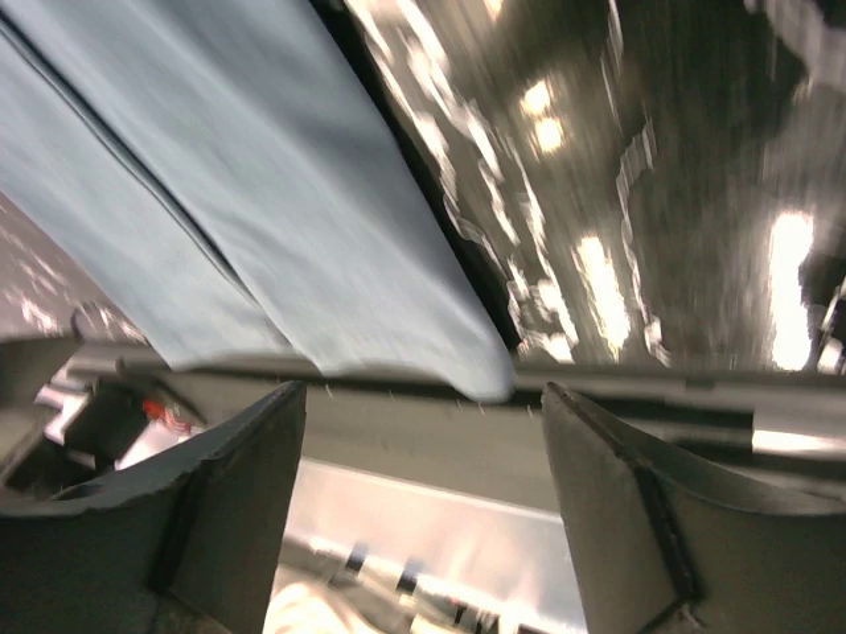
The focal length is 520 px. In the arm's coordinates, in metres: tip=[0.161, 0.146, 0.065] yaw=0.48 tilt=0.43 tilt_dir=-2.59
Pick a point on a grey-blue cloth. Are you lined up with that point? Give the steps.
Grey-blue cloth: pixel (233, 98)
Where the gripper would land: (487, 265)
Error right in the image ≈ -0.084 m
Error up in the image ≈ 0.049 m
Image right, in the arm's axes = (cos(yaw), sin(yaw)) = (cos(0.48), sin(0.48)) = (0.887, 0.462)
Image up, in the arm's axes = (-sin(yaw), cos(yaw)) = (-0.462, 0.887)
Move = error right · image right + error up · image up = -0.084 · (0.887, 0.462) + 0.049 · (-0.462, 0.887) = (-0.097, 0.005) m
Target = tip + move = (0.161, 0.146) + (-0.097, 0.005) = (0.064, 0.151) m
Distance to move = √((-0.097)² + 0.005²) = 0.097 m
Lined up (within 0.02 m)? 0.097 ≥ 0.02, so no
